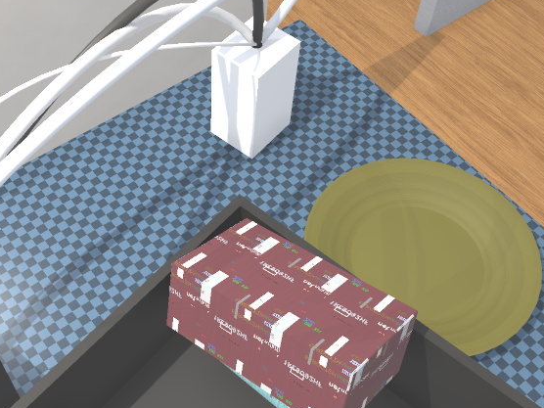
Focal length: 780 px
Checking: how far is the plate located at column 433, row 247 from my camera right now? (Unit: cm) Number only.
=> 80.8
From this vantage point, how far off is the box located at column 290, row 322? (Unit: cm) Number only.
=> 56.0
I'd like the distance from the camera to the spot at pixel column 140, row 88. (Unit: cm) Number only.
=> 100.6
Determine whether the spot at pixel column 2, row 385 or the spot at pixel column 241, row 78 is closer to the camera.
=> spot at pixel column 2, row 385
How far back from the lens is the spot at pixel column 97, row 205? (Unit: cm) Number only.
=> 81.2
Is the spot at pixel column 69, row 344 set back farther from the camera than the spot at pixel column 455, row 185? (yes/no)
=> No
In this picture, how far from the camera is the spot at pixel column 269, row 85? (Unit: cm) Number only.
=> 79.0
